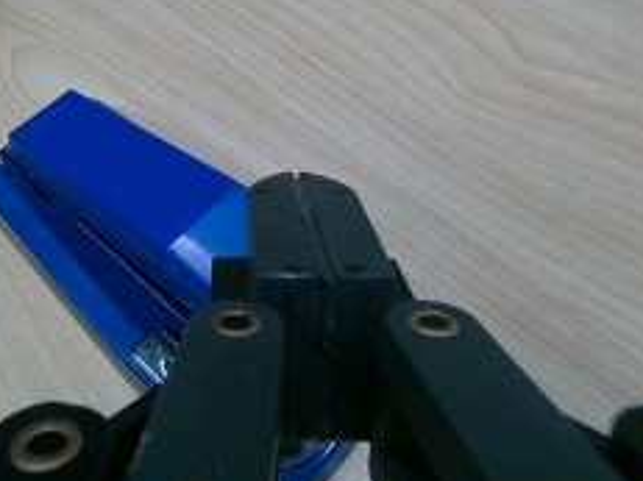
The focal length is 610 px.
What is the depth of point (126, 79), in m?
0.222
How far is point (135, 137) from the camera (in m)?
0.171
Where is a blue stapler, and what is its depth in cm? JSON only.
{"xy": [123, 212], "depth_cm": 15.2}
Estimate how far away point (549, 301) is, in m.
0.157
